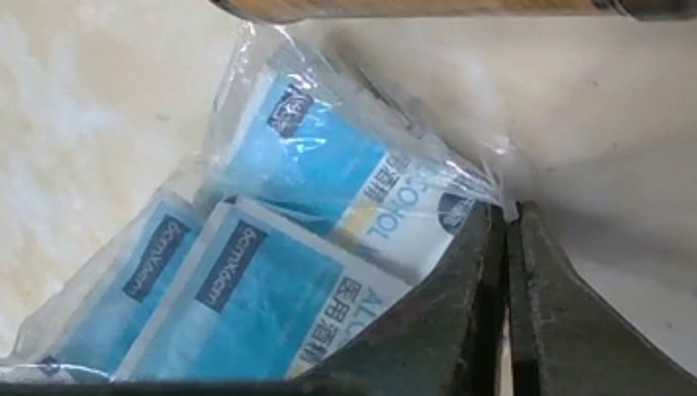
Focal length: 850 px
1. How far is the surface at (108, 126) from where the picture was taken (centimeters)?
20.0 cm
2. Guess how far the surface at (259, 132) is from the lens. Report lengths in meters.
0.169 m
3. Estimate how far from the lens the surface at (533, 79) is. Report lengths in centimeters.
13.6 cm
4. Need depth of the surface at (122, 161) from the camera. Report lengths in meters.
0.203 m
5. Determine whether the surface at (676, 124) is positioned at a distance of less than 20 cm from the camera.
yes
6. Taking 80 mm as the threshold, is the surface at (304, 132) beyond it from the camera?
yes
